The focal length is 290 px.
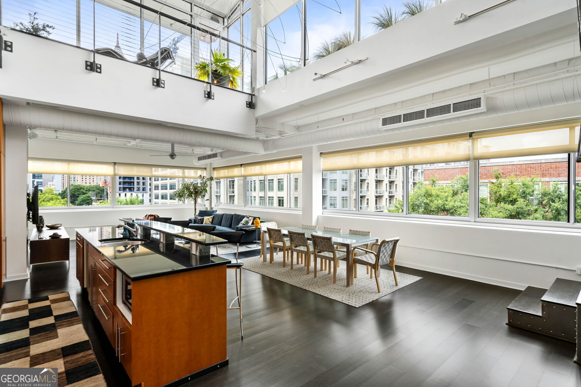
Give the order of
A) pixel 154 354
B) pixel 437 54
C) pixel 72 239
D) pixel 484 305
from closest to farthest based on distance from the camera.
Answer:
pixel 154 354, pixel 437 54, pixel 484 305, pixel 72 239

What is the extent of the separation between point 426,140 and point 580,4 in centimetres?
457

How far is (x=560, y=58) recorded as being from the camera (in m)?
3.59

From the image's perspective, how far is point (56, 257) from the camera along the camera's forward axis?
5.85 m

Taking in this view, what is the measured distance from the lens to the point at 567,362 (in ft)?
8.91

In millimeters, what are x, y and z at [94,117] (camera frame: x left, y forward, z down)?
(3238, 4773, -1261)

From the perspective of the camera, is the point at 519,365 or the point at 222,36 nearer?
the point at 519,365

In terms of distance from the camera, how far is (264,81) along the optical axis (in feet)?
19.9

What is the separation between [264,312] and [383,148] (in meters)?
4.57

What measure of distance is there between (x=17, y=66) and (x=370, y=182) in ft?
22.2

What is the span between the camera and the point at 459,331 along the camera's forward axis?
329 cm

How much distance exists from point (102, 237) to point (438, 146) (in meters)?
5.97

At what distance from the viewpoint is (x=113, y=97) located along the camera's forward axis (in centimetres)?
437

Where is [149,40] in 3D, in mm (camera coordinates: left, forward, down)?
(2301, 4719, -2503)

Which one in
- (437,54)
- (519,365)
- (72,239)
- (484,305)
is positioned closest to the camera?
(519,365)

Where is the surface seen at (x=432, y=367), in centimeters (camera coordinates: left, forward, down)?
(-129, 262, 158)

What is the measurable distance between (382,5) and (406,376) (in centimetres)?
450

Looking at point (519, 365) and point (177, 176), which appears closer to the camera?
point (519, 365)

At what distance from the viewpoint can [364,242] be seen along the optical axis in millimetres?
4965

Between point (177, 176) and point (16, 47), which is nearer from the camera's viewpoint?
point (16, 47)

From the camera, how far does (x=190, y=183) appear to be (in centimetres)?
1154

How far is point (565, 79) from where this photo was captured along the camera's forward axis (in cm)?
335

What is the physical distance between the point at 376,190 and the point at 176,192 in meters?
7.85
